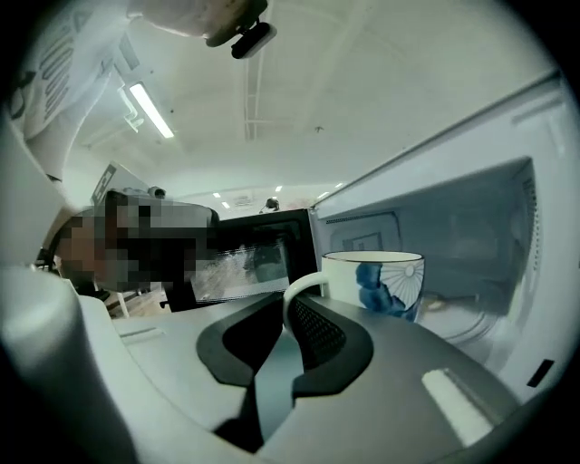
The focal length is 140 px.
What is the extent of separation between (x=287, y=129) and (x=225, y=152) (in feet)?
5.272

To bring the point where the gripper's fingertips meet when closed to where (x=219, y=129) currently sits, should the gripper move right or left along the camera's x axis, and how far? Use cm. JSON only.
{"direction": "left", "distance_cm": 156.1}

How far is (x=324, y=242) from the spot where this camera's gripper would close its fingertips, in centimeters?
19.0

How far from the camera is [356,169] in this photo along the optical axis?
372.6cm

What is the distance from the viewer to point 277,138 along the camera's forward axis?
121.41 inches

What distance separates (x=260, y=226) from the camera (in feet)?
0.831

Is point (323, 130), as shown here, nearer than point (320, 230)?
No

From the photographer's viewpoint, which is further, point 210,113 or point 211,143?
point 211,143

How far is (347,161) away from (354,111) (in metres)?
1.422

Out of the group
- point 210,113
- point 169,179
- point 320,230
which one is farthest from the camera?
point 169,179

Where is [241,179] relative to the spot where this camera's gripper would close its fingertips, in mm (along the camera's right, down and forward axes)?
(-1149, -1163, 2885)

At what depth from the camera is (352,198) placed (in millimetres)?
165

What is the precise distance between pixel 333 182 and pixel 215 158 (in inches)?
122.04

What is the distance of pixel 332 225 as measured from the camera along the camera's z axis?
0.911ft

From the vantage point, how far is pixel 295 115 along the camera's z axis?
252.4 cm

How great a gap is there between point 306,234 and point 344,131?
165.60 inches

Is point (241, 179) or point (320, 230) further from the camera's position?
point (241, 179)

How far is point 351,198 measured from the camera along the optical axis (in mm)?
166

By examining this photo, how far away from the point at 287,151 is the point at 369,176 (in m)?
3.588

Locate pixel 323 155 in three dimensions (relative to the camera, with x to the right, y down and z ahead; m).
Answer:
(0.869, -1.963, 3.425)

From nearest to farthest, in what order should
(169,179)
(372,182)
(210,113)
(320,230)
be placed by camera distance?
(372,182), (320,230), (210,113), (169,179)

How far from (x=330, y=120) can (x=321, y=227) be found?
366.2 centimetres

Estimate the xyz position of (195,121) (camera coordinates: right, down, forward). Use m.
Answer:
(-1.933, -2.132, 2.005)

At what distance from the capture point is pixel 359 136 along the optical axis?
3294mm

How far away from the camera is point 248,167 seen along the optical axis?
3007 millimetres

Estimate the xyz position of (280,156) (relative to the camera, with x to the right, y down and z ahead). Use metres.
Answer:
(-0.264, -1.767, 3.166)
